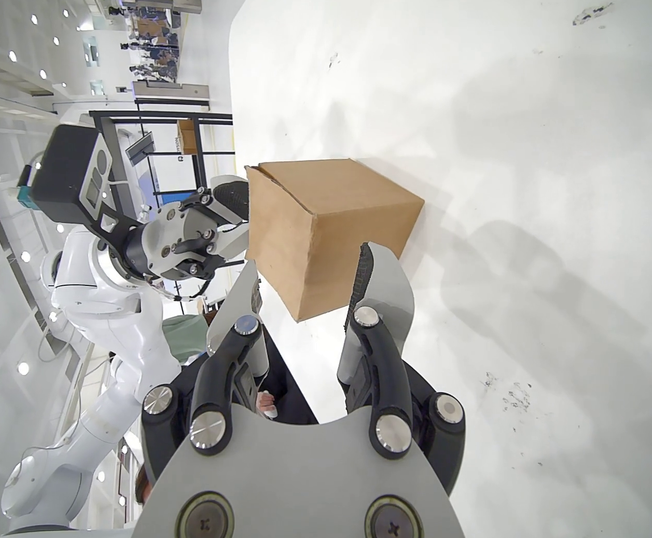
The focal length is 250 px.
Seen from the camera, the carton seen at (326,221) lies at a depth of 12 centimetres.
